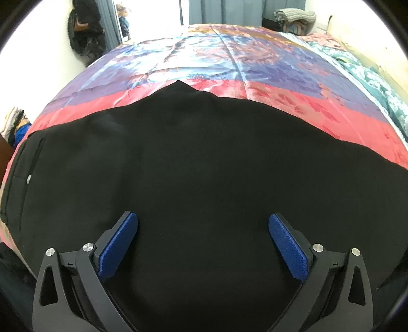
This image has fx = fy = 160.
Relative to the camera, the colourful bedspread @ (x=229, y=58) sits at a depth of 33.5 centimetres.
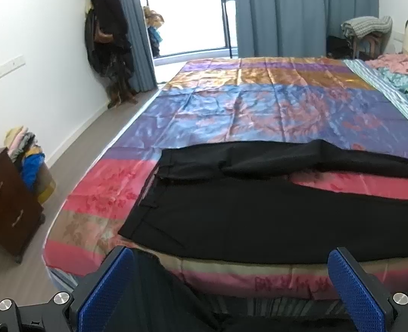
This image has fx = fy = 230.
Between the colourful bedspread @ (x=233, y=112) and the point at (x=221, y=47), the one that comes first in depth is the colourful bedspread @ (x=233, y=112).
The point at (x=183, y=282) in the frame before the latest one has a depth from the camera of 7.9 centimetres.
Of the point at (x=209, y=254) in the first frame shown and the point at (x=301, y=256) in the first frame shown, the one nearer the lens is the point at (x=301, y=256) in the first frame shown.
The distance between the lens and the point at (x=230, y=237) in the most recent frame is 42.4 centimetres.
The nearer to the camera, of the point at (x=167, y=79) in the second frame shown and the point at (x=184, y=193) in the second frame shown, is the point at (x=184, y=193) in the second frame shown.
